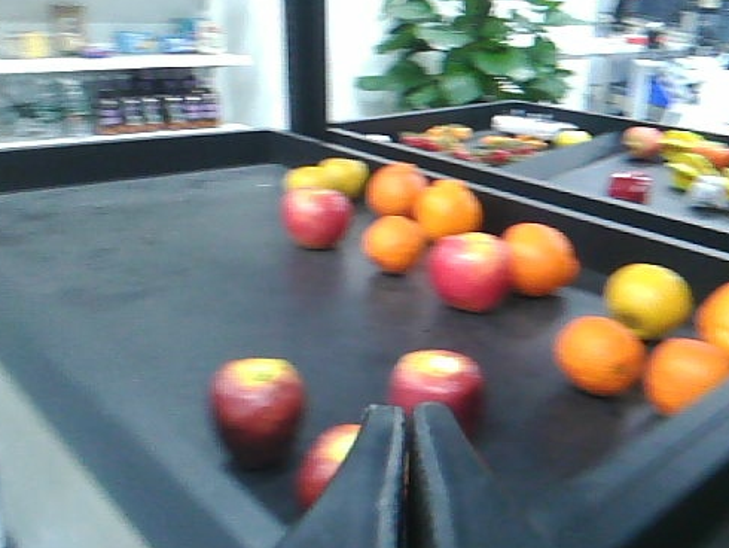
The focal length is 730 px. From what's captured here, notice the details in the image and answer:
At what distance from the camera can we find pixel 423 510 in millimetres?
96

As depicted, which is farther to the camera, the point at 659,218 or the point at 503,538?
the point at 659,218

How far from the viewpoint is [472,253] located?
835 mm

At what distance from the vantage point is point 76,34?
117.43 inches

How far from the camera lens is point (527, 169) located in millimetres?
1449

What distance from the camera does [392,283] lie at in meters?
0.947

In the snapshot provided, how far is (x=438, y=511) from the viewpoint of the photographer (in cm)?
8.5

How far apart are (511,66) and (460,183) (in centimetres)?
174.4

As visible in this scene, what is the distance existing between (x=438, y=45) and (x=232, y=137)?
1.556 metres

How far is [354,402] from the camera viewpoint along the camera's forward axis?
2.196ft

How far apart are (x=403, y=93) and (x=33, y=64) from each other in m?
1.381

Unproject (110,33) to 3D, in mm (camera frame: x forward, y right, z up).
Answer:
(3149, -1052, 1001)

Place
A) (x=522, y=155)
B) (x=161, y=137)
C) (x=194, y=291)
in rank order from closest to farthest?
(x=194, y=291)
(x=161, y=137)
(x=522, y=155)

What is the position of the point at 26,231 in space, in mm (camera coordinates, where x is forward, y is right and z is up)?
(1086, -482, 60)

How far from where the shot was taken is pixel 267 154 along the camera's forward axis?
1.564 meters

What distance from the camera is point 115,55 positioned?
9.714 feet

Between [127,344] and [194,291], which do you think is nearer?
[127,344]

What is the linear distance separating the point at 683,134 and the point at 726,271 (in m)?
0.889

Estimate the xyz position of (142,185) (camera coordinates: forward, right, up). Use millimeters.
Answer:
(1345, -397, 158)

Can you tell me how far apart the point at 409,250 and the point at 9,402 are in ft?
1.992

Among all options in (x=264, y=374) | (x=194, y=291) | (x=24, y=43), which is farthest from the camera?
(x=24, y=43)

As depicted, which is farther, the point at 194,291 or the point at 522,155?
the point at 522,155

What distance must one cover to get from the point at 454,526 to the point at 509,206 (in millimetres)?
1050
